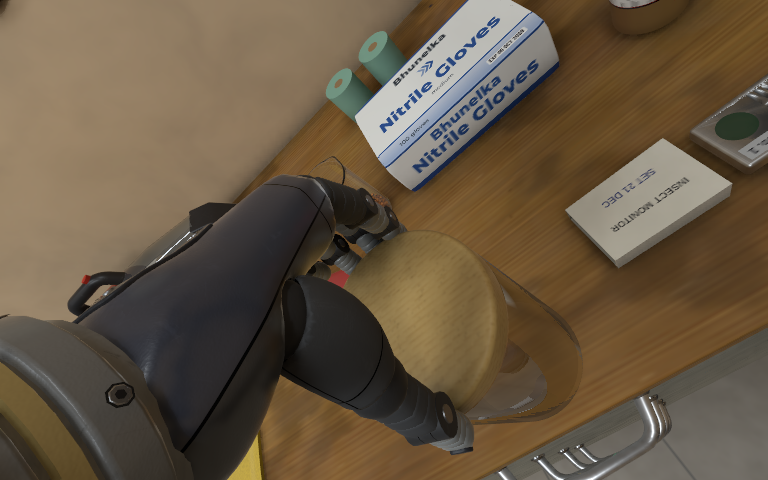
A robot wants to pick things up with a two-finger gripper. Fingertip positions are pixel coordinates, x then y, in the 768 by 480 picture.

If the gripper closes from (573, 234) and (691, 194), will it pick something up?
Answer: No

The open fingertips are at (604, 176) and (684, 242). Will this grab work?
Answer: Yes

